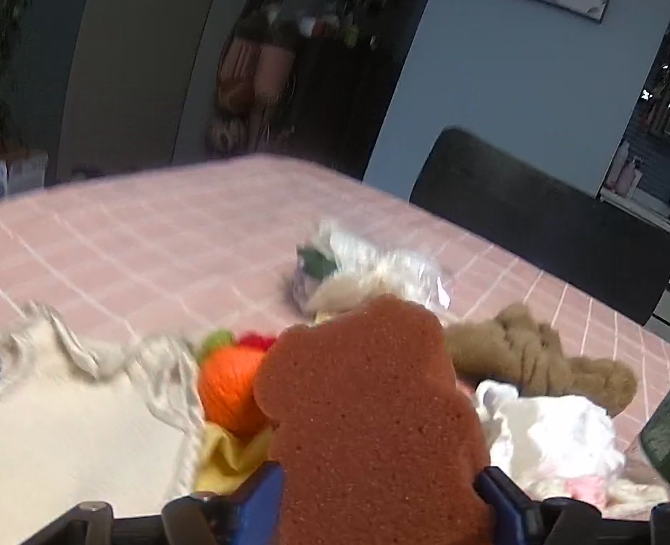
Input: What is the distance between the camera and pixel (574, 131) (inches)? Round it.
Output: 66 inches
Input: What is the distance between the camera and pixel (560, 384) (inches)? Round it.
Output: 10 inches
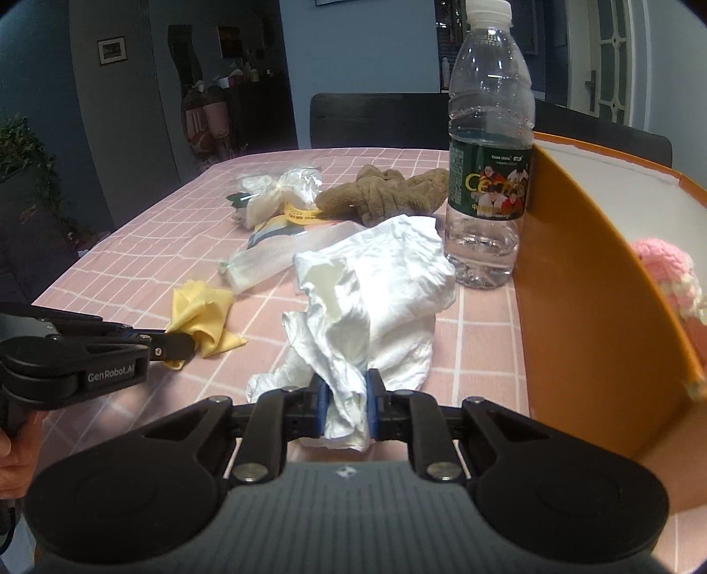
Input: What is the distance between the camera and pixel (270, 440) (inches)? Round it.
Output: 3 inches
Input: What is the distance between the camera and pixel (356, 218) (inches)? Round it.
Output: 12 inches
